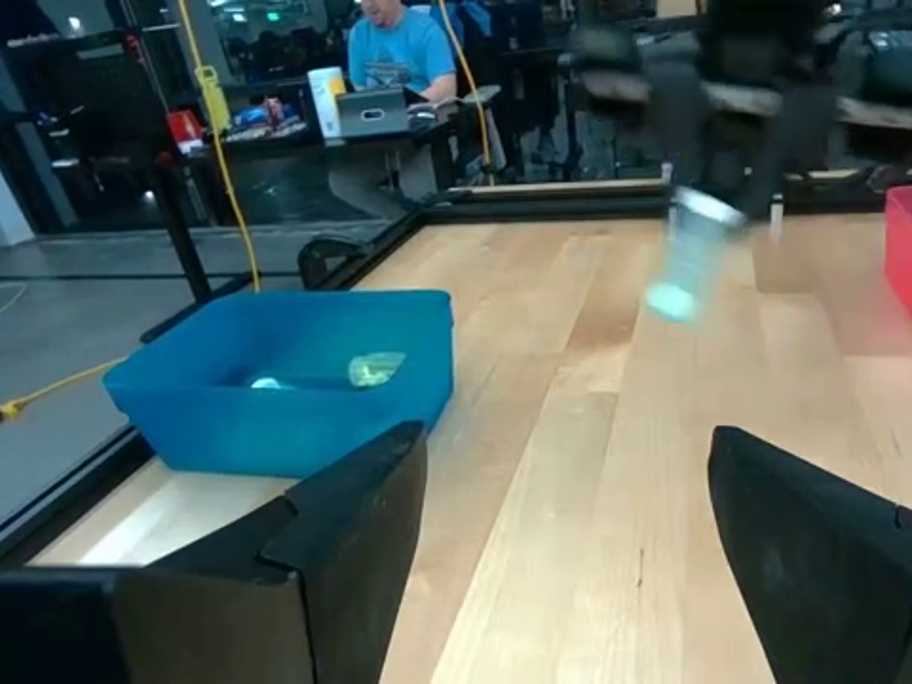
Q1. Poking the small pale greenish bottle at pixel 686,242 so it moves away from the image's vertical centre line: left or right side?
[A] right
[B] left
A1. B

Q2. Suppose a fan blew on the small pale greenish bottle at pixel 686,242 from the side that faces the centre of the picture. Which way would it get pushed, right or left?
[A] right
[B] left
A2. A

